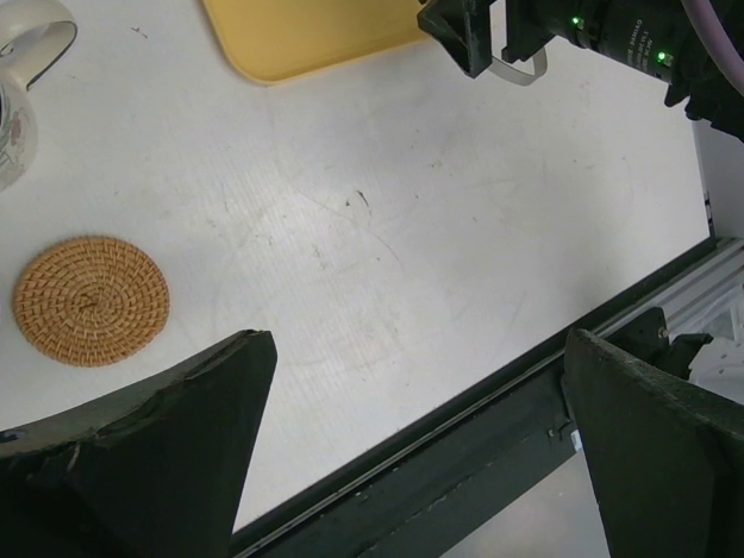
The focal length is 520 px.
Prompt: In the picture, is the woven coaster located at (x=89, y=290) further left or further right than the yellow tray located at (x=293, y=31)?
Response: left

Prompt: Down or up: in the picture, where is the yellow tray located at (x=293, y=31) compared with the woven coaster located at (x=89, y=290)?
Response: up

